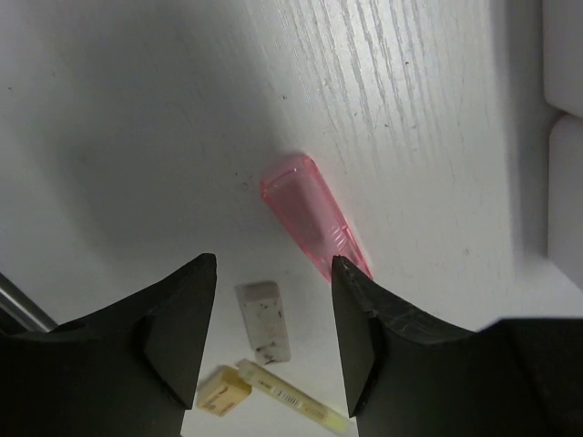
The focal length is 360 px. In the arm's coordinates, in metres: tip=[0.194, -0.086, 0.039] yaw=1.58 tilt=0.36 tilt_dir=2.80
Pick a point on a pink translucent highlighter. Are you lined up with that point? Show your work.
Pink translucent highlighter: pixel (296, 193)
Going straight down, the gripper lands at: (266, 225)
Error right in the picture ≈ 0.013 m
Error up in the picture ≈ 0.019 m
Picture right, in the arm's axes = (cos(yaw), sin(yaw)) = (cos(1.58), sin(1.58)) = (-0.009, 1.000)
Picture up, in the arm's axes = (-sin(yaw), cos(yaw)) = (-1.000, -0.009)
Move = error right · picture right + error up · picture up = 0.013 · (-0.009, 1.000) + 0.019 · (-1.000, -0.009) = (-0.019, 0.013) m
Goal = tip + move = (0.194, -0.086) + (-0.019, 0.013) = (0.175, -0.073) m
Length of the move = √((-0.019)² + 0.013²) = 0.023 m
Lined up (within 0.02 m)? 0.023 ≥ 0.02, so no
